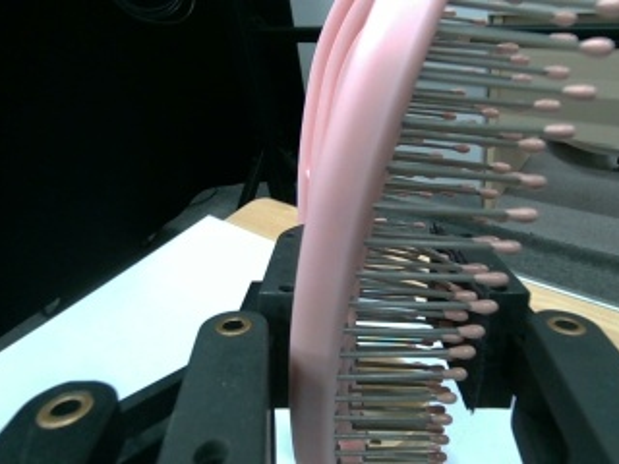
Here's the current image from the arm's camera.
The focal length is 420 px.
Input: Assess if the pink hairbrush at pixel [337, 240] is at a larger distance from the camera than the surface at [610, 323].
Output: No.
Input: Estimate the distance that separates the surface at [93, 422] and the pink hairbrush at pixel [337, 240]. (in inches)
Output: roughly 1.6 inches
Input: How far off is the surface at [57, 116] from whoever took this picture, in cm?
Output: The camera is 117.2 centimetres from the surface at [57, 116].
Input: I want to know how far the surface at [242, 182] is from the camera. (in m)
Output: It's 1.835 metres away.
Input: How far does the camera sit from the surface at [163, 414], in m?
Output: The surface at [163, 414] sits about 0.068 metres away.
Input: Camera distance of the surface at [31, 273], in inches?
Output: Around 50.2 inches.
